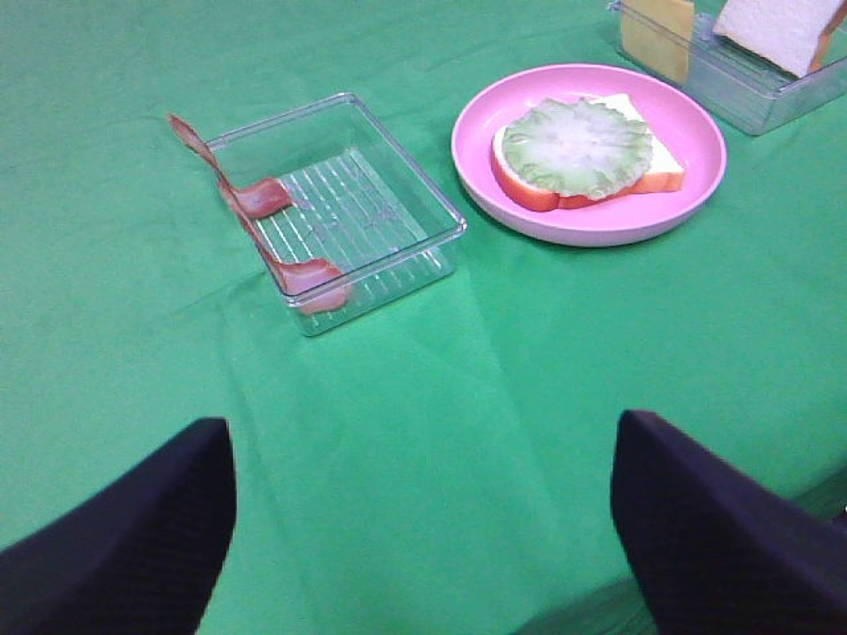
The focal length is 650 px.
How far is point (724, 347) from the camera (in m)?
0.42
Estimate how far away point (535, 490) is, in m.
0.37
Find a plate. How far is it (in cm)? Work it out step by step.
Pixel: (637, 217)
Edge pixels: (451, 146), (726, 164)
Apparent size = sqrt((726 - 451)**2 + (164 - 146)**2) = 276 px
Real size ~ 20.9 cm
Distance from the camera = focal length * real size / apparent size = 650 * 20.9 / 276 = 49.2 cm
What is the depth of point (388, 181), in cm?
53.7
